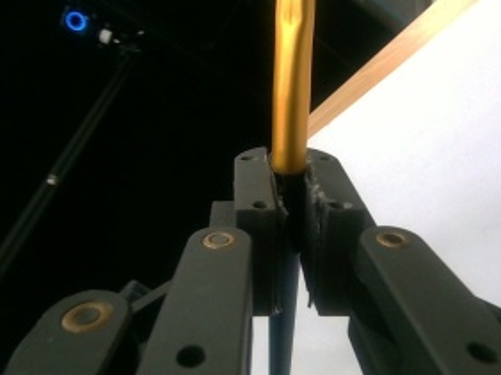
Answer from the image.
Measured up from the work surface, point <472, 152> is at 0.0 centimetres.
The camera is 16.6 centimetres above the work surface.
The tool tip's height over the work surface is 12.4 centimetres.
